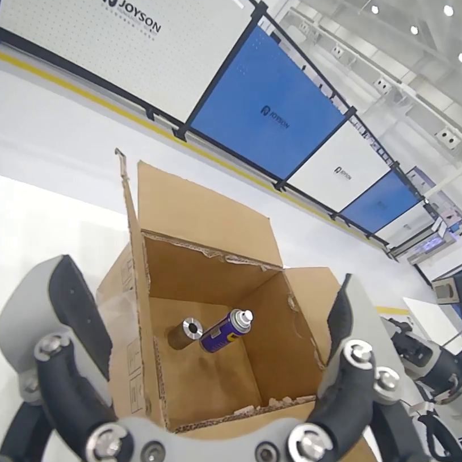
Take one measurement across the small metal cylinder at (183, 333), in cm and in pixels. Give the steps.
Real size ≈ 6.3 cm
Endpoints: (168, 342), (201, 324)
Apparent size = √((201 - 168)² + (342 - 324)²) = 38 px
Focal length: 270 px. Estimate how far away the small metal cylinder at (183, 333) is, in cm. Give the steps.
Distance = focal length · real size / apparent size = 270 · 6.3 / 38 = 44.8 cm
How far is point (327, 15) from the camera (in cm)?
455.3
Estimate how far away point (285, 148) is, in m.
2.828
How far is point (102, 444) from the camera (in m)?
0.058
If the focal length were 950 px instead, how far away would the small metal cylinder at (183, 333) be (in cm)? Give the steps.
Distance = focal length · real size / apparent size = 950 · 6.3 / 38 = 157.5 cm
